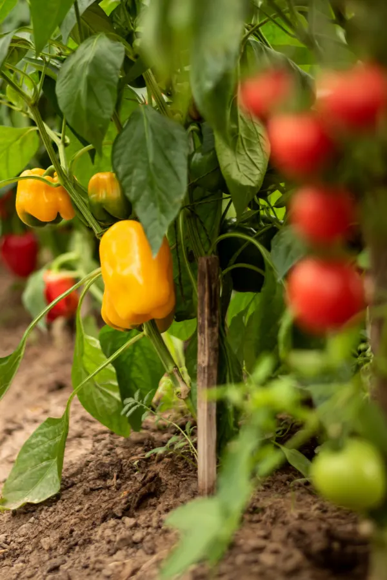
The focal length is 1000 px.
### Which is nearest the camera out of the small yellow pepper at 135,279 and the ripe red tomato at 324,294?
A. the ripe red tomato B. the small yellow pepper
A

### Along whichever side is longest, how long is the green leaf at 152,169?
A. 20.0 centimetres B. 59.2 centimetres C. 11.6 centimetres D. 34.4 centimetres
C

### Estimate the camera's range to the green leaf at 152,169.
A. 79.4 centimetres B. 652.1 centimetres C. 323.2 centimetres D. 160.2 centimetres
A

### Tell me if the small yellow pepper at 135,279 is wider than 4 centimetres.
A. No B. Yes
B

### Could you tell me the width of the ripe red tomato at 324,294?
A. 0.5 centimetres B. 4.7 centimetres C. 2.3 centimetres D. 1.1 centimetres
B

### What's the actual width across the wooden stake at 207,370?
1.7 centimetres.

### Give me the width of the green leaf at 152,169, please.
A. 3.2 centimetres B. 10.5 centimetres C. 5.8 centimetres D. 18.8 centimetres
C

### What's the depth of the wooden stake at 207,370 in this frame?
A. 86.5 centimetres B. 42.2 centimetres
A

